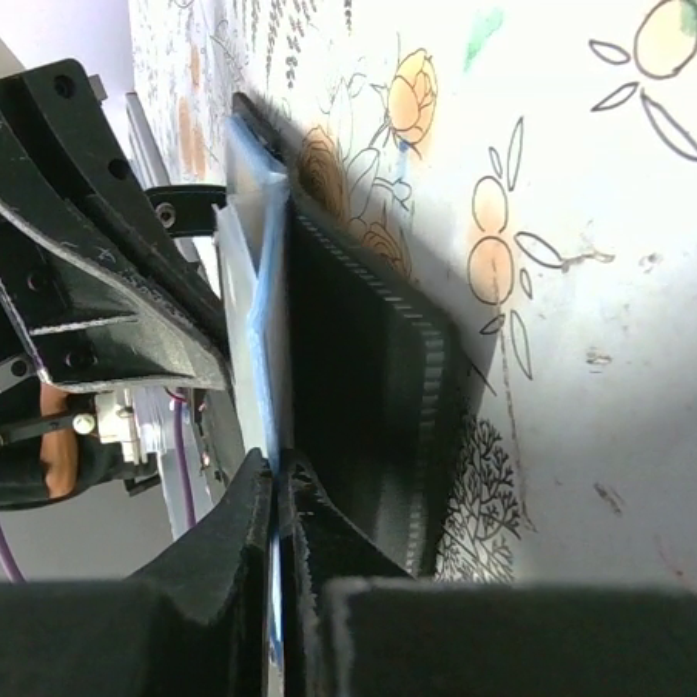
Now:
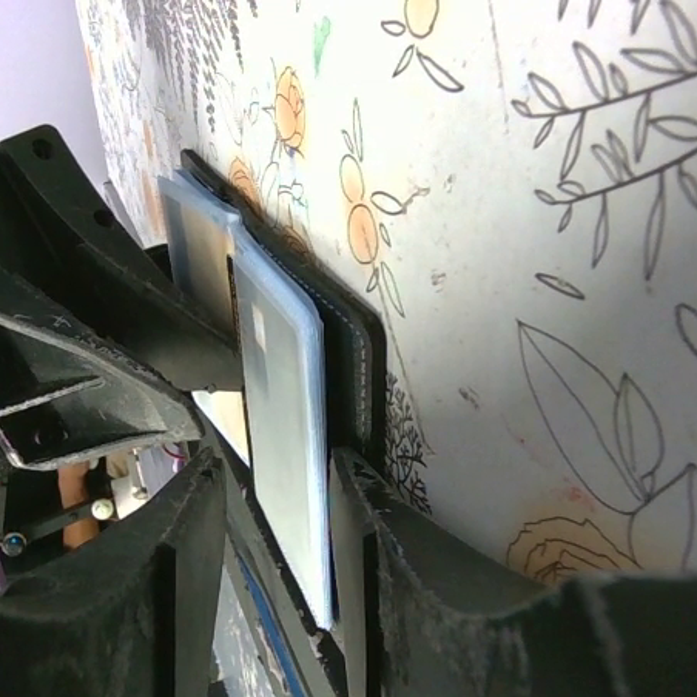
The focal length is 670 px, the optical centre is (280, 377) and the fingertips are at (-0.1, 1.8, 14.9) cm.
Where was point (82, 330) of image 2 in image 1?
[125, 267]
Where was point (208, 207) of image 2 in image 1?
[255, 162]
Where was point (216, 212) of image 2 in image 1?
[260, 168]
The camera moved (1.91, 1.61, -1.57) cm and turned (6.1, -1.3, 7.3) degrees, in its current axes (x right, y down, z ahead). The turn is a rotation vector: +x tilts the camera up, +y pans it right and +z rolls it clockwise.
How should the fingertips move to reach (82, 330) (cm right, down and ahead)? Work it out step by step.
In image 1: (125, 267)
Lens distortion: small
Without the rotation = (125, 267) rotated by (-6.1, 1.3, -7.3) degrees = (134, 359)
Parallax in x = 134 - 82 = 52 px
Pixels from centre = 134 - 280 = -146 px
Depth = (focal length · move right - pixels from centre · move ahead) / parallax = (670 · 1.91 - (-146) · (-1.57)) / 52 = (1279.7 - 229.22) / 52 = 1050.48 / 52 = 20.2 cm
Right of the camera = (x - centre x) · depth / focal length = (82 - 280) · 20.2 / 670 = -6.0 cm
Down from the camera = (y - centre y) · depth / focal length = (330 - 377) · 20.2 / 670 = -1.4 cm
Offset = (right, down, depth) - fingertips = (-6.0, -1.4, 20.2) - (-0.1, 1.8, 14.9) = (-5.9, -3.2, 5.3) cm
Between the fingers? no
